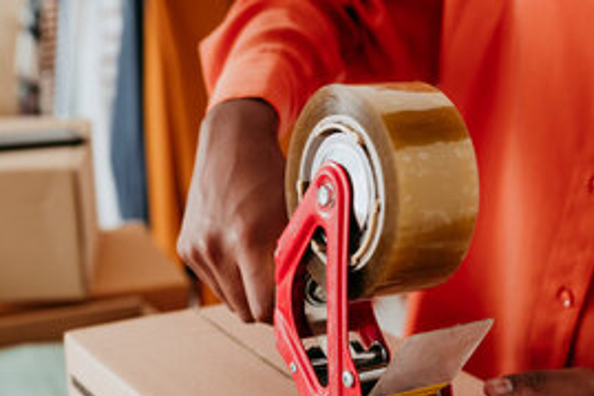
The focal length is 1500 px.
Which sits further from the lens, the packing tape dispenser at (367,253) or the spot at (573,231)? the spot at (573,231)
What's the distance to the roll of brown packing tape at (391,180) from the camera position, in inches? roughly 30.8 inches
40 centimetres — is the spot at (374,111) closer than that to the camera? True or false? false
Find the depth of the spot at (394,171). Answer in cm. roughly 78.0 centimetres
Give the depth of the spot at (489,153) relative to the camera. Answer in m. roughly 1.142 metres
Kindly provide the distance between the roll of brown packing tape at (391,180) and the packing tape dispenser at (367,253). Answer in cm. roughly 4.7 centimetres
